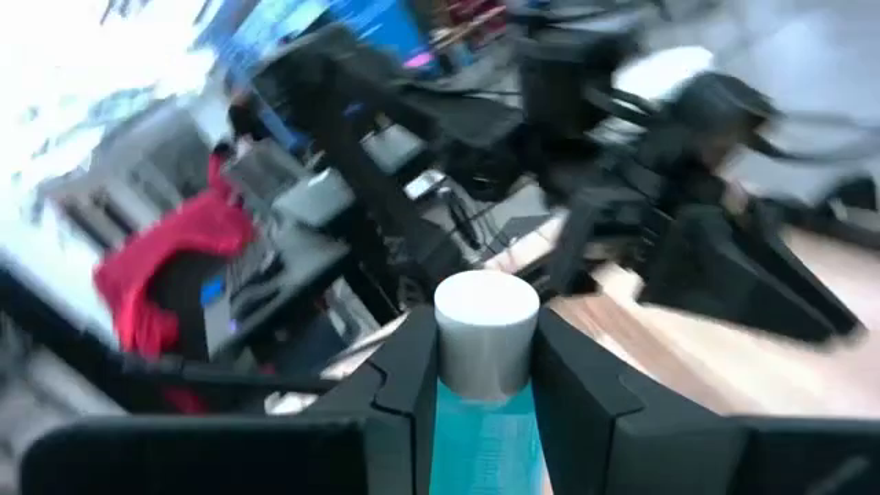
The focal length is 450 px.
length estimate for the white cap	2.9 cm
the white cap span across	1.9 cm
